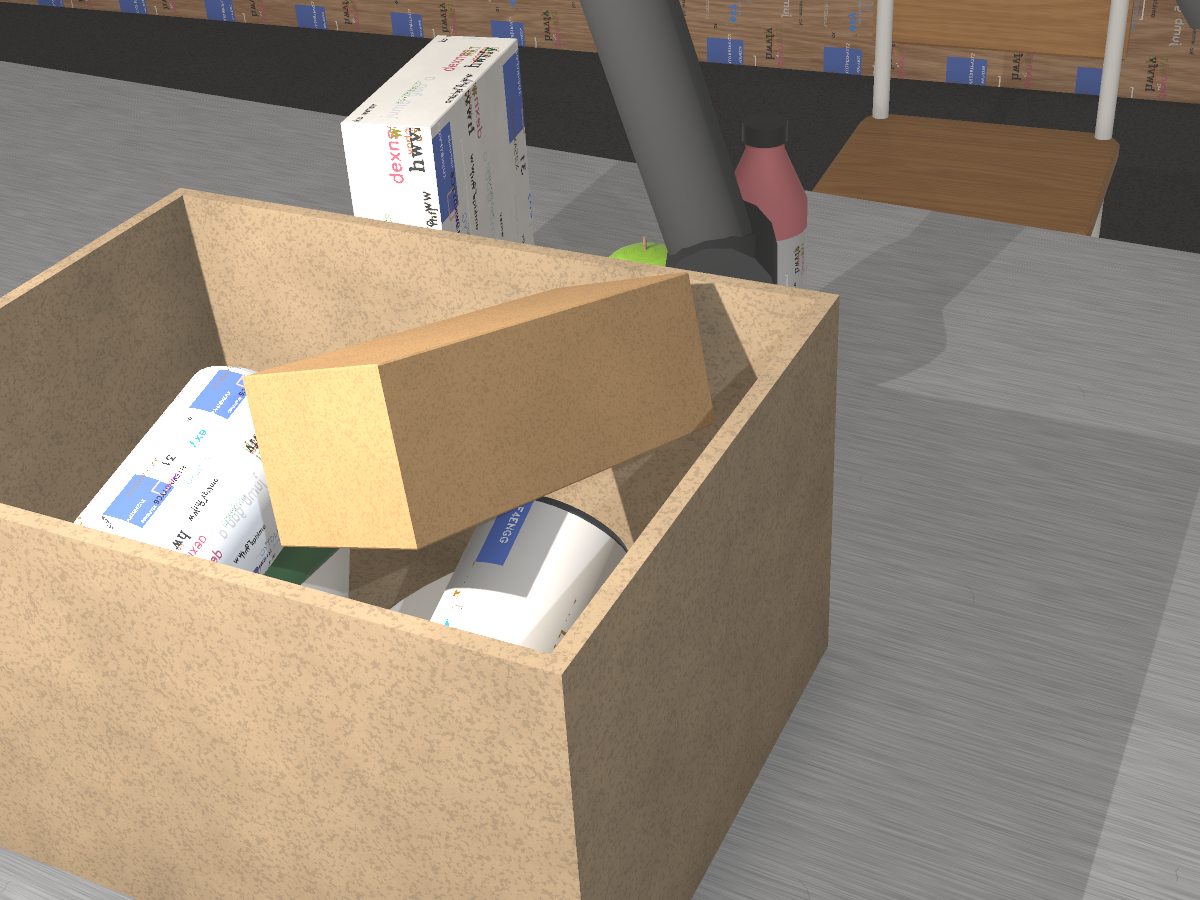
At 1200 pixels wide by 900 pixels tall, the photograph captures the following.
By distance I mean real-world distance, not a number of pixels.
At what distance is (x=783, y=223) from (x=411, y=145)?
25.3cm

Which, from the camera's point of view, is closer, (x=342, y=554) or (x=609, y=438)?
(x=609, y=438)

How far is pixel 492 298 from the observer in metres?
0.85

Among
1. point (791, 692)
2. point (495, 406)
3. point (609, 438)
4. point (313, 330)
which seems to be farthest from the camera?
point (313, 330)

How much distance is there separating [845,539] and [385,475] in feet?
1.35

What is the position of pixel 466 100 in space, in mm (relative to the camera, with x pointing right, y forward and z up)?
(-90, 1065, 234)

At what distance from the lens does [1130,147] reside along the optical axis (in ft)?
12.40

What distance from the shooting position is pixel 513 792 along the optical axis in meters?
0.59

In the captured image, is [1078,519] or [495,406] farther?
[1078,519]

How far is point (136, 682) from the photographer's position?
663 mm

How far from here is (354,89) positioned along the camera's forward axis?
14.438 feet

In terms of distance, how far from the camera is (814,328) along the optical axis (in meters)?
0.74

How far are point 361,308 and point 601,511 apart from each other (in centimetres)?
17.8

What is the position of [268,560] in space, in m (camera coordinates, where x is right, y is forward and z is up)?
(-0.156, 0.749, -0.052)

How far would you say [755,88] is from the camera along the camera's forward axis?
13.921 feet

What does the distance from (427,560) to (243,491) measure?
254mm

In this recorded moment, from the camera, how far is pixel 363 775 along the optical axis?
627 millimetres

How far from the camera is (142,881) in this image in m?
0.75

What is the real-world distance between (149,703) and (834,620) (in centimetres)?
40.2

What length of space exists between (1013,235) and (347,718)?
873 millimetres

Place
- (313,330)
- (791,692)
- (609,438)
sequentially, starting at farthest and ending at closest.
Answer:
1. (313,330)
2. (791,692)
3. (609,438)

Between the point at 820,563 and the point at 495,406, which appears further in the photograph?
the point at 820,563

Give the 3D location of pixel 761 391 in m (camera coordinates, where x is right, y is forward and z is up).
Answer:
(0.071, 0.697, 0.026)
